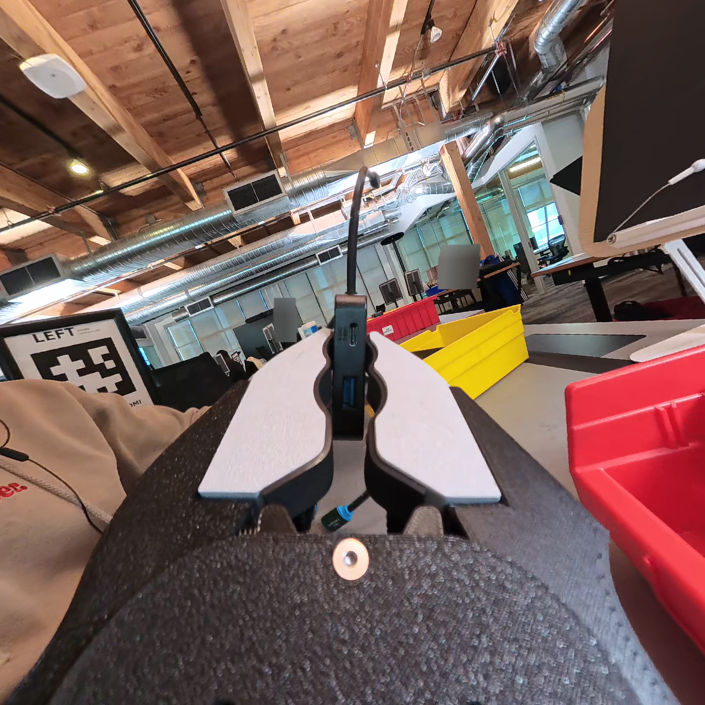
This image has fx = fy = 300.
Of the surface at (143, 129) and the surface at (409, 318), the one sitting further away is the surface at (143, 129).
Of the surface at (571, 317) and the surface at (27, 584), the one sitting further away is the surface at (571, 317).
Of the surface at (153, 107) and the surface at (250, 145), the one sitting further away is the surface at (250, 145).
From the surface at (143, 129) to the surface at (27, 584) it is 4.0 m.
